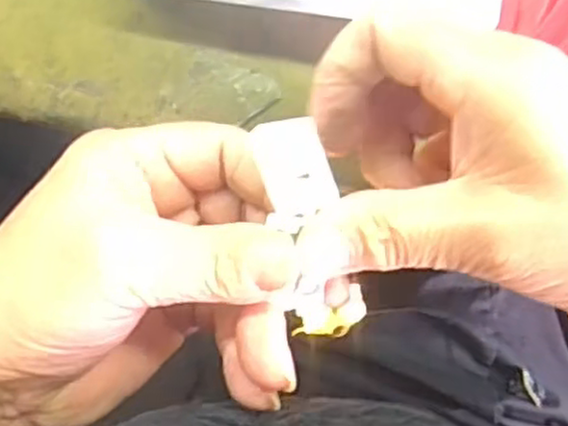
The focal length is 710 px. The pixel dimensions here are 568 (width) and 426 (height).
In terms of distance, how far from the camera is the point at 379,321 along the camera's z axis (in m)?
0.384

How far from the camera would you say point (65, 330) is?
18.6cm

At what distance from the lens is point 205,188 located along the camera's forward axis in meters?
0.222

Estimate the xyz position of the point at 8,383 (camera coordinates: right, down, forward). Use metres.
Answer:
(-0.078, 0.047, 0.201)

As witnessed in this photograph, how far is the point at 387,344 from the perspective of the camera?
387 millimetres

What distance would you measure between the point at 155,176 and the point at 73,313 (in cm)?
4.9

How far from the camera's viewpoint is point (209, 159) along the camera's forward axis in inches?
8.55

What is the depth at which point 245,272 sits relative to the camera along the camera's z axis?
0.638 ft

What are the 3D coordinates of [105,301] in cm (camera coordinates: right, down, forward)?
(-4.8, 2.3, 18.8)

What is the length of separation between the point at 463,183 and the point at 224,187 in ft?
0.245

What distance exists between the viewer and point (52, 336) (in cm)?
18.8

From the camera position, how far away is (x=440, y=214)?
190mm

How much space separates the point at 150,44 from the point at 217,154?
0.217 feet

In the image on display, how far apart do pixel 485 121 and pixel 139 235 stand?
95 millimetres

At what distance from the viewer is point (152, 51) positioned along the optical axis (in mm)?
257

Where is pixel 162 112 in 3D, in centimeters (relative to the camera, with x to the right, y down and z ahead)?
(-4.6, -3.8, 25.9)
